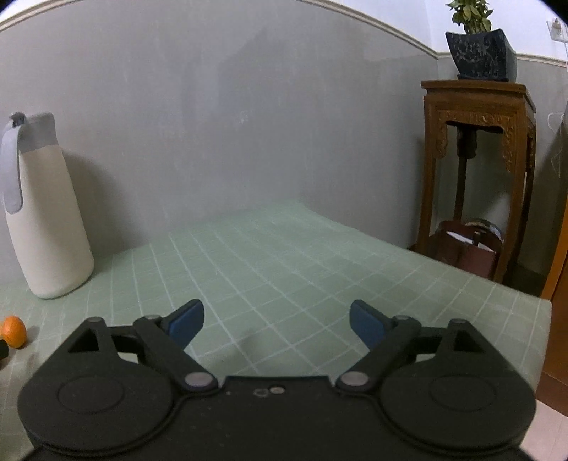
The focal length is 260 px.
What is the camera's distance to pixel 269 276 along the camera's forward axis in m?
0.31

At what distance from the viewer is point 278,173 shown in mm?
551

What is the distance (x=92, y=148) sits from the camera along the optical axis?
1.137ft

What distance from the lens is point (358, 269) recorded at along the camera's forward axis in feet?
1.01

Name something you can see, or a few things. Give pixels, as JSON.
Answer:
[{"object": "potted plant", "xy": [478, 50]}, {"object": "wooden stand", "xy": [517, 159]}]

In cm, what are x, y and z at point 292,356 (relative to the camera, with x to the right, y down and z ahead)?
(1.2, 8.9, 19.3)

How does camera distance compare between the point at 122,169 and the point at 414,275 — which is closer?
the point at 414,275

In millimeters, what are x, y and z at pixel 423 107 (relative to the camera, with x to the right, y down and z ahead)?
(529, -488, 763)

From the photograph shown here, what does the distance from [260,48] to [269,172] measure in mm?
276

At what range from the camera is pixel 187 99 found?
40.7 cm

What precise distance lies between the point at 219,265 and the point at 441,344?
0.31 m

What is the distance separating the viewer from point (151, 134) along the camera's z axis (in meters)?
0.40

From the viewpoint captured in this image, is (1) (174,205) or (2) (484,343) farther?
(1) (174,205)

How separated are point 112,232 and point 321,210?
1.538ft

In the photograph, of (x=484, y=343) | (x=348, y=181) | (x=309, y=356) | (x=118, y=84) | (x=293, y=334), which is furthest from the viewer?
(x=348, y=181)

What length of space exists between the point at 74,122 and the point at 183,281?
0.34m

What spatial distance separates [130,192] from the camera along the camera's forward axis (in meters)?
0.41

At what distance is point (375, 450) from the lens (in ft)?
0.11
